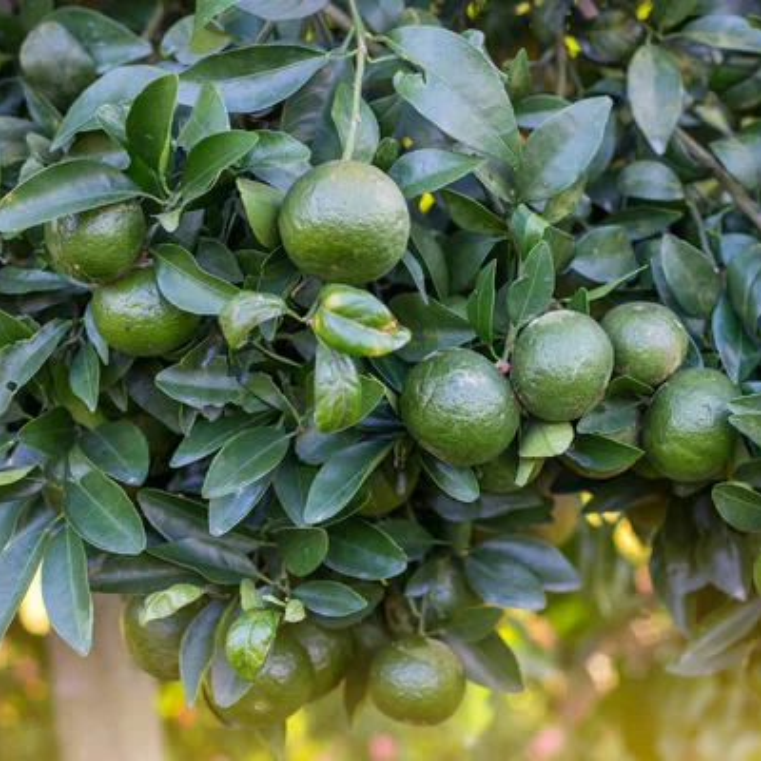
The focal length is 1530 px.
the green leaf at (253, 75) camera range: 73.1 centimeters
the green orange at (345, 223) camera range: 66.0 centimeters
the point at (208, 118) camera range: 69.0 centimeters
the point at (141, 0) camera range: 87.0 centimeters
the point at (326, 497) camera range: 70.8 centimeters
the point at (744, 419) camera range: 72.4 centimeters
